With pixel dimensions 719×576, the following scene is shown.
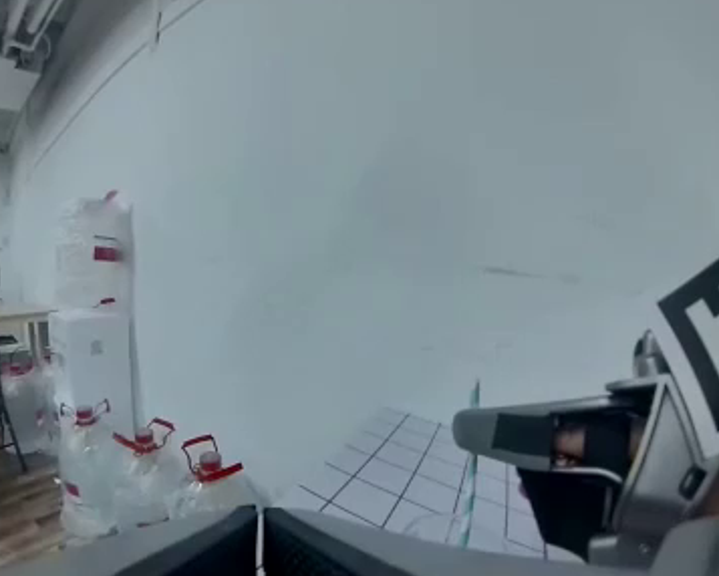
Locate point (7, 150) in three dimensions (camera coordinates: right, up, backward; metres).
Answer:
(-5.025, 2.630, -2.635)

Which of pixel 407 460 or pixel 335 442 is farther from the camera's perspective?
pixel 335 442

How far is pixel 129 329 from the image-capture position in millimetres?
1050

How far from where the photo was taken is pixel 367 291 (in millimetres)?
691

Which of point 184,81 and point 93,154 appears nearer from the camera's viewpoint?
point 184,81

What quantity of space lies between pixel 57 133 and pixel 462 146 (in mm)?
2924

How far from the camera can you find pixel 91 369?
875 millimetres

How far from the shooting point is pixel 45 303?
1.71m

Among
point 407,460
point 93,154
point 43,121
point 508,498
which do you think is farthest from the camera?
point 43,121

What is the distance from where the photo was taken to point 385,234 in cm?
68.3

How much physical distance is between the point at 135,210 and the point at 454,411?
134.9 cm

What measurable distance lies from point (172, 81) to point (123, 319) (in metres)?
1.03

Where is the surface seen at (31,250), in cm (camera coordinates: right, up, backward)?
(-314.5, 59.7, -194.2)

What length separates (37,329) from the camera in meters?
1.85

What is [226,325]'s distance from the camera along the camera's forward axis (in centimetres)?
84.3

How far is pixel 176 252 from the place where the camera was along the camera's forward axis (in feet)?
3.10

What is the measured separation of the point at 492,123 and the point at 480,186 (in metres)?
0.13

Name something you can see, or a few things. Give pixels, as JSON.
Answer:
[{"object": "straw", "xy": [470, 502]}]
